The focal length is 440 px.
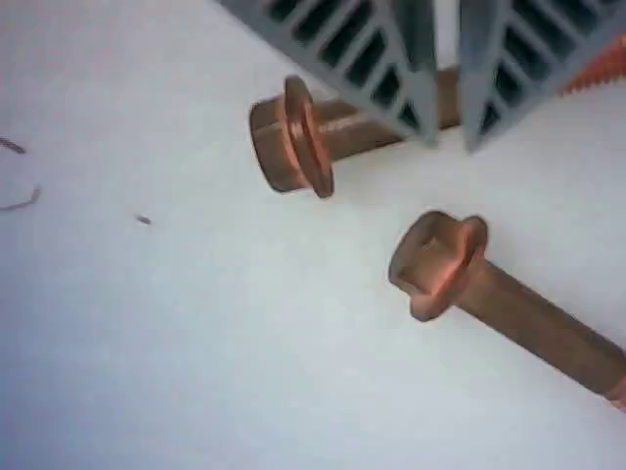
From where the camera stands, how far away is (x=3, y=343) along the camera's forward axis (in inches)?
6.86

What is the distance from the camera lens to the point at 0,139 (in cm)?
20.7
